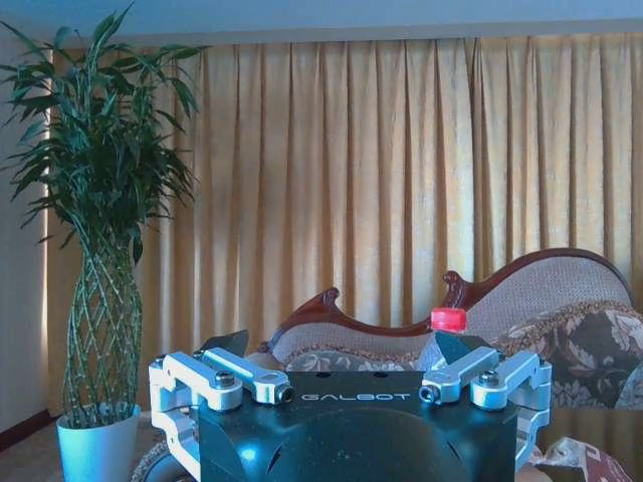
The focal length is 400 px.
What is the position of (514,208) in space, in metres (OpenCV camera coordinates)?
(1.163, -0.231, 2.384)

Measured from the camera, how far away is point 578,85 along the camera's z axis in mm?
2363

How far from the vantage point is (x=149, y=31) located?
2210 millimetres

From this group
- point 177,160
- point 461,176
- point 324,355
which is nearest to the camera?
point 324,355

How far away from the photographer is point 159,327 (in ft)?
8.024

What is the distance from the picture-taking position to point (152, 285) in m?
2.458

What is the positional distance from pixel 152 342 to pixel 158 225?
2.399ft

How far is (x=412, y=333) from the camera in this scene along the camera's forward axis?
1.812 metres

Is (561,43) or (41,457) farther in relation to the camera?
(561,43)

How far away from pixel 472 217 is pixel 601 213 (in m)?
0.789

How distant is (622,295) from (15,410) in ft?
10.459

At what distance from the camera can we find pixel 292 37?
2.358m

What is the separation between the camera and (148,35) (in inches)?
88.86

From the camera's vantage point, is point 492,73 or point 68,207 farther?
point 492,73

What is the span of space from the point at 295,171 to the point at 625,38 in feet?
6.978

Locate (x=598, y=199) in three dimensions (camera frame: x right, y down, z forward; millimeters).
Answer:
(1647, -282, 2343)

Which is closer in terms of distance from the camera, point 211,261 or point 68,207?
point 68,207

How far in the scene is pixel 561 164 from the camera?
236.3 centimetres

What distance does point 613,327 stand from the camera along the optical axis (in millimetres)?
1500

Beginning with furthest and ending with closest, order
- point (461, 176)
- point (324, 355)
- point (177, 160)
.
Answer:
1. point (461, 176)
2. point (177, 160)
3. point (324, 355)

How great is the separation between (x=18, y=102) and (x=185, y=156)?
0.909 m

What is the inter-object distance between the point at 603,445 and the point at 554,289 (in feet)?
4.449

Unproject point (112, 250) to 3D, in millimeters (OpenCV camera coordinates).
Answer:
(-945, 18, 1765)
